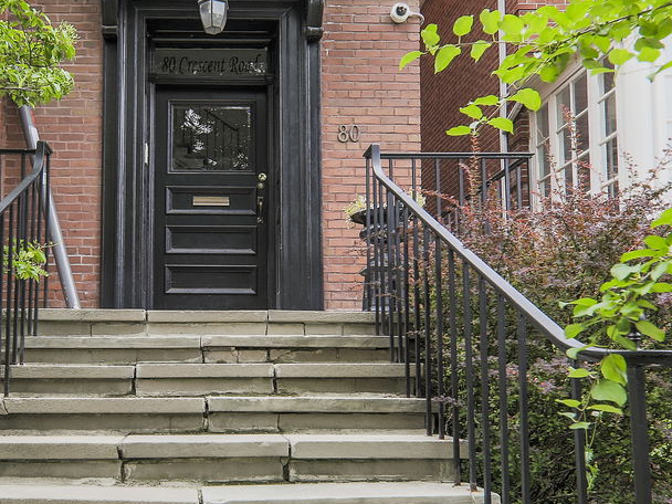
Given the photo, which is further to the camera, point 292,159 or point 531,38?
point 292,159

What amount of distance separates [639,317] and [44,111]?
506cm

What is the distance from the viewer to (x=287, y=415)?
3.59m

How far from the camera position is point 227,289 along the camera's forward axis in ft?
19.9

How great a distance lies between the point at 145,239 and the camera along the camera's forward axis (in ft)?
19.0

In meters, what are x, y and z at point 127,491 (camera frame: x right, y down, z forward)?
(-0.79, 0.90, 3.04)

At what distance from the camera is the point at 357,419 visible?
12.0 feet

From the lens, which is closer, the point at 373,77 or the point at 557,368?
the point at 557,368

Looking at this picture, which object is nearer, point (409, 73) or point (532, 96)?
point (532, 96)

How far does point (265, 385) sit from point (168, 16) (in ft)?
10.6

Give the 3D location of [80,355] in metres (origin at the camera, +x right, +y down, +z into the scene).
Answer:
(-1.26, 0.51, 3.92)

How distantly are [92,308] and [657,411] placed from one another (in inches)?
138

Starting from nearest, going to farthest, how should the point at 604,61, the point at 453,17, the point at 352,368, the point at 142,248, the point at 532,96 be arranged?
1. the point at 532,96
2. the point at 604,61
3. the point at 352,368
4. the point at 142,248
5. the point at 453,17

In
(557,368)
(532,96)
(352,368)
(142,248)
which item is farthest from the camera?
(142,248)

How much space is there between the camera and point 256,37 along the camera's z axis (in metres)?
6.14

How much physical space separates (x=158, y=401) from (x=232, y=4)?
346 centimetres

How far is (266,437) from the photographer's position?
3.40 m

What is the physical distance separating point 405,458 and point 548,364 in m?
0.71

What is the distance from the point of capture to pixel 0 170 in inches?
200

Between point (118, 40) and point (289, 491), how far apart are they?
3861mm

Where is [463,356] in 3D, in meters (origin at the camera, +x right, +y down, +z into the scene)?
(0.55, 0.47, 3.79)

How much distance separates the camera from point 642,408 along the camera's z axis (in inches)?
88.9

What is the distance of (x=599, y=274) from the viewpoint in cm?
343
